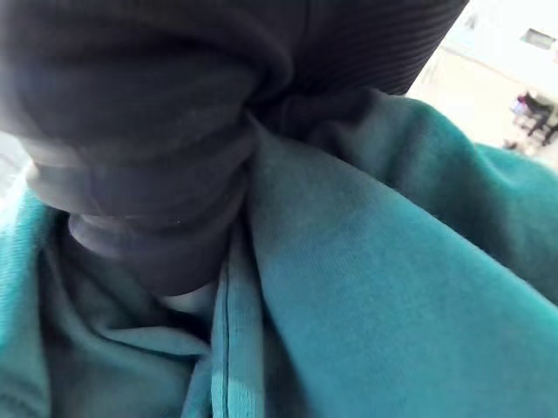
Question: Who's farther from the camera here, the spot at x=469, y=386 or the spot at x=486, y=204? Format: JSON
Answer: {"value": "spot at x=486, y=204"}

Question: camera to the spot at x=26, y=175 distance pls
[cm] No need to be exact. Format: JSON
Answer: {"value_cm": 5}

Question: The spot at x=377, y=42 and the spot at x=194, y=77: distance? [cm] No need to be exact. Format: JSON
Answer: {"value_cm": 5}

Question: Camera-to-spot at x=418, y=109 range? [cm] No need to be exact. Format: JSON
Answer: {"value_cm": 7}

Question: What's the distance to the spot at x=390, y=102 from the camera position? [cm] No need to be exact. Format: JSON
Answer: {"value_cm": 7}

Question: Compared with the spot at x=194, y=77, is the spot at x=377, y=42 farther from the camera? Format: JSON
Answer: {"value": true}

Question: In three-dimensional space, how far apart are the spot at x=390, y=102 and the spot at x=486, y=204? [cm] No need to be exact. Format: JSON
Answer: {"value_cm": 4}

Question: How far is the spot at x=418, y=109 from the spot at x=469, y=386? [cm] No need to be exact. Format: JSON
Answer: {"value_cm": 6}

